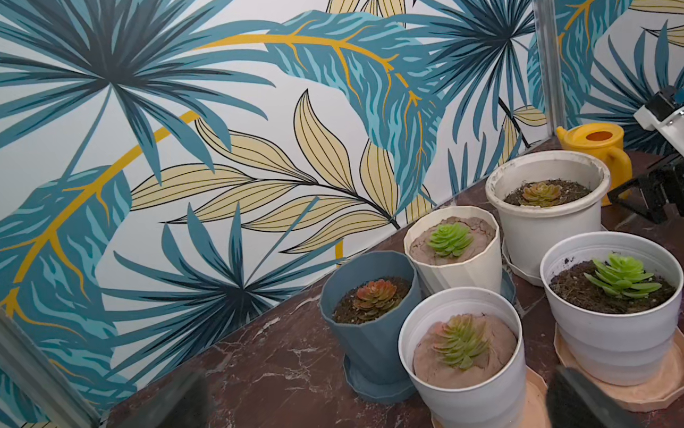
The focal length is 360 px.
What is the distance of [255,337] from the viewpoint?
69.6 centimetres

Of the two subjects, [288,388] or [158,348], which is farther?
[158,348]

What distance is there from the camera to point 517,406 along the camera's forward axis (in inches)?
14.15

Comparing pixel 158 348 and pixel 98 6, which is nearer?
pixel 98 6

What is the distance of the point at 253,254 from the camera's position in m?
0.734

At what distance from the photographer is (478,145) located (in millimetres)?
867

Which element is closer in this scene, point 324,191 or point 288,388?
point 288,388

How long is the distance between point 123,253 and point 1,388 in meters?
0.223

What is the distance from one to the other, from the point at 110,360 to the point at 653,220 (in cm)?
88.5

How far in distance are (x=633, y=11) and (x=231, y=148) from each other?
2.757ft

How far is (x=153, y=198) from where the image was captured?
0.644m

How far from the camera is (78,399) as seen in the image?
691mm

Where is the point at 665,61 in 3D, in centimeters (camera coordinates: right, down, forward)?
(65.2, -28.7, 63.4)

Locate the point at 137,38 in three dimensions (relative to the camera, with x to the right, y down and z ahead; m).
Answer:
(-0.315, -0.259, 0.569)

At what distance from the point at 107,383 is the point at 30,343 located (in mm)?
136

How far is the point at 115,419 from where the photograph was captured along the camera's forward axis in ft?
2.212

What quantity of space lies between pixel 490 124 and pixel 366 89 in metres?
0.357

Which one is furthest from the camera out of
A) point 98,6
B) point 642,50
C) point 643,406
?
point 642,50

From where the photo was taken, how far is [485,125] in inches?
33.82

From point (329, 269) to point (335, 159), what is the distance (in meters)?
0.230

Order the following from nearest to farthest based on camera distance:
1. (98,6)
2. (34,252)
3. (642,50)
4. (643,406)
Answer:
(643,406)
(98,6)
(34,252)
(642,50)

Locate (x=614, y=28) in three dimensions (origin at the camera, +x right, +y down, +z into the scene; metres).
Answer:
(0.593, -0.376, 0.689)

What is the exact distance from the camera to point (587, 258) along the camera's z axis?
0.426 metres
